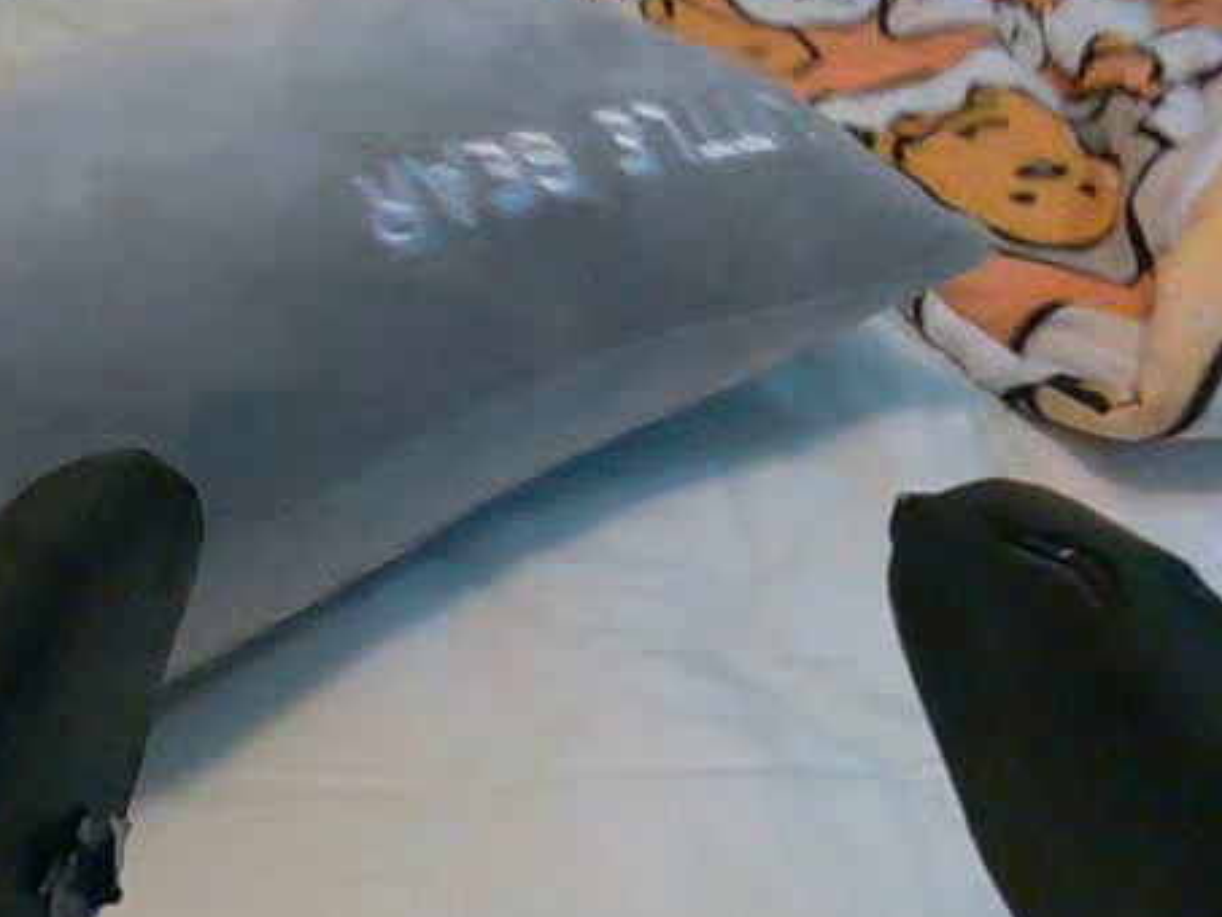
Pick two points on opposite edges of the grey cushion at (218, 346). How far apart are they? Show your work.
Actual size ≈ 15.7 cm
Edges: (97, 51), (320, 595)
Size in pixels = sqrt((320 - 97)^2 + (595 - 51)^2) = 588 px
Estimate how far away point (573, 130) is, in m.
0.290
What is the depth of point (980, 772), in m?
0.085
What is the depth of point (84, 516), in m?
0.086
